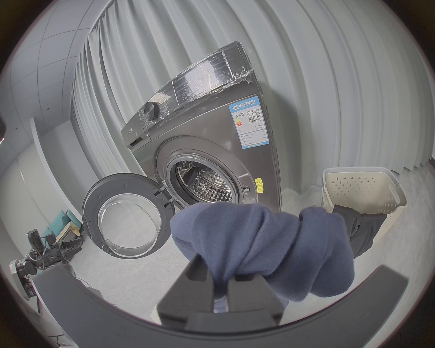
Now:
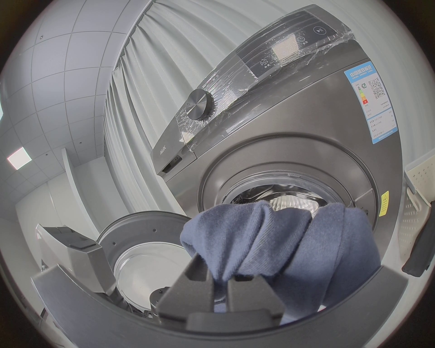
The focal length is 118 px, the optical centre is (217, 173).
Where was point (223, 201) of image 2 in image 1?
[167, 167]
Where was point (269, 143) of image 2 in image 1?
[187, 139]
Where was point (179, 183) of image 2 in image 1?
[141, 154]
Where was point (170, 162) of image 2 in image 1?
[135, 140]
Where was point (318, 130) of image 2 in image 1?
[210, 137]
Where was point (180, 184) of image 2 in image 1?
[142, 155]
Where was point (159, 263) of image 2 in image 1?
[128, 207]
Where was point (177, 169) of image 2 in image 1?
[140, 145]
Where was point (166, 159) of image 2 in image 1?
[132, 138]
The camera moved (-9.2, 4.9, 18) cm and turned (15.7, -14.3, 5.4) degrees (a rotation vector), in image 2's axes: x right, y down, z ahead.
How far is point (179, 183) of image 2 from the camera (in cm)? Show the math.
In image 1: (141, 154)
Lens distortion: too large to triangulate
Depth ≈ 35.2 cm
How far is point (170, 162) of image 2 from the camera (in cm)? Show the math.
In image 1: (135, 140)
Lens distortion: too large to triangulate
Depth ≈ 32.5 cm
